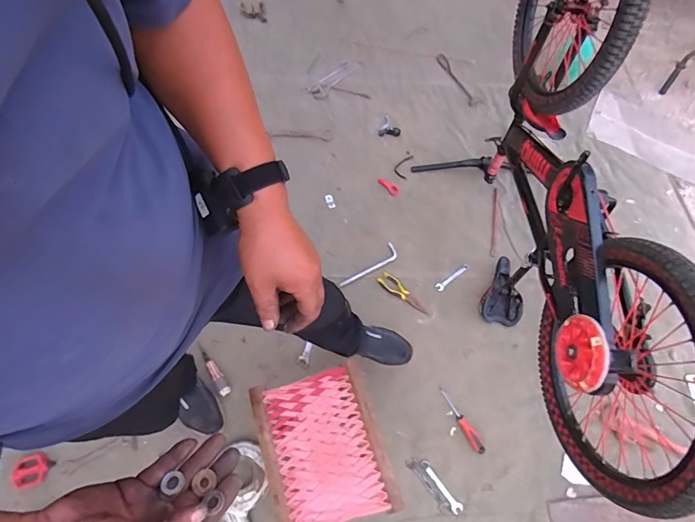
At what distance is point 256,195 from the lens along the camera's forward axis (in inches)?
15.14

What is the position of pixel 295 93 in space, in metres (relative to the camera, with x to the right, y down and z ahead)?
(-0.208, -0.676, 1.656)

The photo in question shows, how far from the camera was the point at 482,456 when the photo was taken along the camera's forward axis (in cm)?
114.0

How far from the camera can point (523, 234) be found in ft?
4.699

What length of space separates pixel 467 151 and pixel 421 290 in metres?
0.593

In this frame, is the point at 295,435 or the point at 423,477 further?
the point at 423,477

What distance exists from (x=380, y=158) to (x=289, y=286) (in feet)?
4.048

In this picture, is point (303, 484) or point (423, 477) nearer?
point (303, 484)

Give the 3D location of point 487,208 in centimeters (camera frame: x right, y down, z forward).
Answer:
(50.0, -18.6, 146.4)

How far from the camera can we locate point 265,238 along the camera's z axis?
0.395 m

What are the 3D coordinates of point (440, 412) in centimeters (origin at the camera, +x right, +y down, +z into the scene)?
(27.1, 43.9, 118.9)

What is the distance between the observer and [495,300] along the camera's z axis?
4.291ft

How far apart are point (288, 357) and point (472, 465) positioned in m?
0.602

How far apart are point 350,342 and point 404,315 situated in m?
0.396

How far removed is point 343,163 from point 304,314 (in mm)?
1192

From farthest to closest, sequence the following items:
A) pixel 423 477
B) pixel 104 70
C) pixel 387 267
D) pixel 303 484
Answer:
1. pixel 387 267
2. pixel 423 477
3. pixel 303 484
4. pixel 104 70

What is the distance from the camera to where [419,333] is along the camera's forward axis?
1286 millimetres

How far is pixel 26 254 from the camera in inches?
8.20

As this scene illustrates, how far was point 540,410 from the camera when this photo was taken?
1.189m

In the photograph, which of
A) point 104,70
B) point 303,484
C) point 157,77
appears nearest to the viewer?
point 104,70

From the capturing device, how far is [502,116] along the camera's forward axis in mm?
1642

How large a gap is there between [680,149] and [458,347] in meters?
1.200

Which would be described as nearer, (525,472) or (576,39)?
(576,39)
